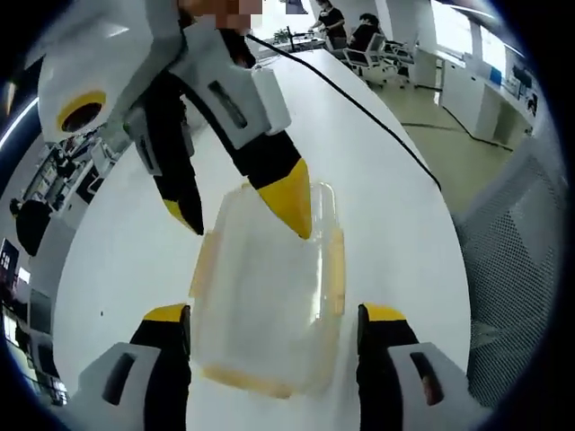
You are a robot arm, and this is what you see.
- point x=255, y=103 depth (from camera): 6.7 centimeters
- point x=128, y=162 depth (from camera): 62.6 centimeters
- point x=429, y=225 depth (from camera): 18.7 centimeters
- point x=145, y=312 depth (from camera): 21.3 centimeters
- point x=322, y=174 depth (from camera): 27.4 centimeters
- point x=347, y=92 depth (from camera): 43.2 centimeters
